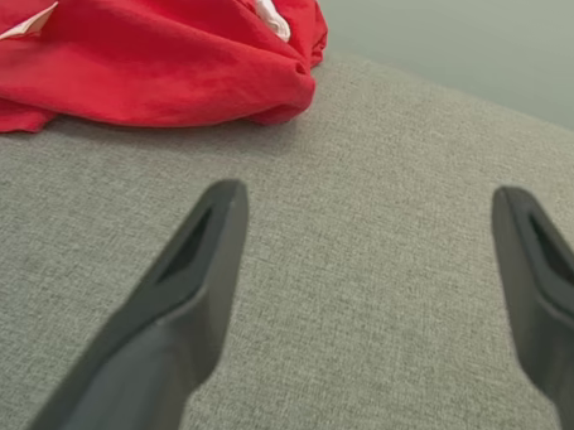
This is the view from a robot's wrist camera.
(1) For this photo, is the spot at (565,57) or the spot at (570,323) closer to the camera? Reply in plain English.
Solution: The spot at (570,323) is closer to the camera.
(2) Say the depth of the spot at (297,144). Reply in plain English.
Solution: Somewhere near 341 millimetres.
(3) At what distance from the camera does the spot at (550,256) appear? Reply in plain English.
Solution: 91 millimetres, roughly.
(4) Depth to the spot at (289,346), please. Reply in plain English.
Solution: It's roughly 240 millimetres from the lens.
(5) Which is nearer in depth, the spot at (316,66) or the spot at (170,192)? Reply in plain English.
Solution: Going with the spot at (170,192).
